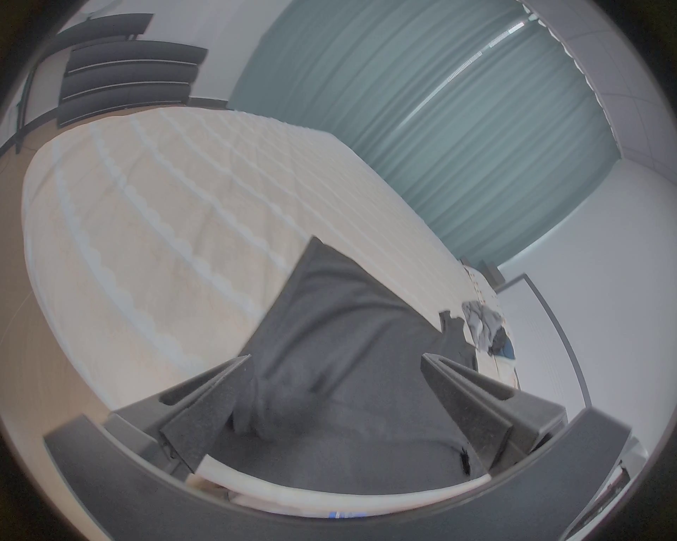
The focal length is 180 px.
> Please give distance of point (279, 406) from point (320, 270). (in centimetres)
17.8 cm
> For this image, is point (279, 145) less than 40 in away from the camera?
yes
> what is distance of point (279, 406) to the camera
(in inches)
5.2 in
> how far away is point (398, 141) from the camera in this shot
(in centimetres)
125.1 cm
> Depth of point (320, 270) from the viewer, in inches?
10.3 in
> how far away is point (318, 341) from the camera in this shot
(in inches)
7.7 in
